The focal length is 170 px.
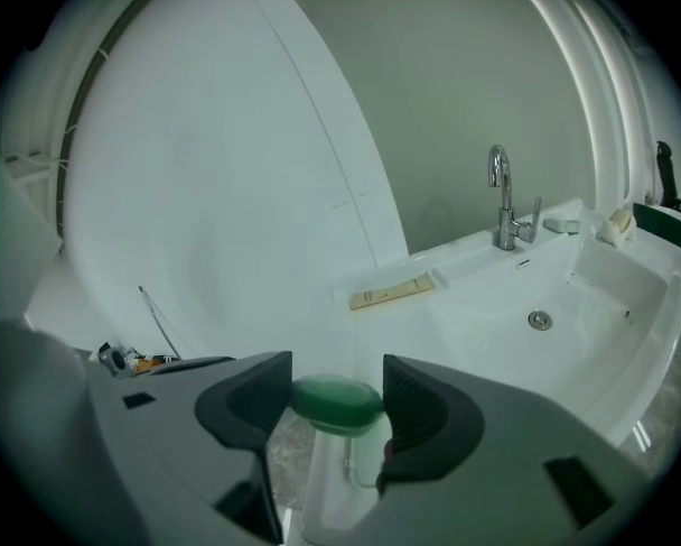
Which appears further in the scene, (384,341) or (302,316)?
(302,316)

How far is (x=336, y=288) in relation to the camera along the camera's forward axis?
0.471 m

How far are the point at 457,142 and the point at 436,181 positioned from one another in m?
0.171

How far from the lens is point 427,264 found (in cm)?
41.1

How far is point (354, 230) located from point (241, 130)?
39.5 centimetres

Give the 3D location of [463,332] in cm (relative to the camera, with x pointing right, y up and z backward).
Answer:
(29.6, -14.3, -34.3)

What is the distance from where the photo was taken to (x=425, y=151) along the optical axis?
0.472 m

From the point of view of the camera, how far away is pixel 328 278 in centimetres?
48.3

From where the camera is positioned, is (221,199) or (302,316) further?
(302,316)

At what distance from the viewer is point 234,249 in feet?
1.521

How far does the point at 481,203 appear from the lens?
1.718ft

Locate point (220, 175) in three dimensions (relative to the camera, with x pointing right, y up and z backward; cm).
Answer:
(-32.9, 26.7, -36.9)

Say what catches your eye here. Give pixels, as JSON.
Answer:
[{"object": "pale soap dish", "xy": [366, 462]}]

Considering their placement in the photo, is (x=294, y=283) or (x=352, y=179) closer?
(x=352, y=179)

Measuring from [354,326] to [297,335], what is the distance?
31.7 centimetres

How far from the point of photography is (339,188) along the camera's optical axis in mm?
377

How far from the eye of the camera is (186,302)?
0.590m

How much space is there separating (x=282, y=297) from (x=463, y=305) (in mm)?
506
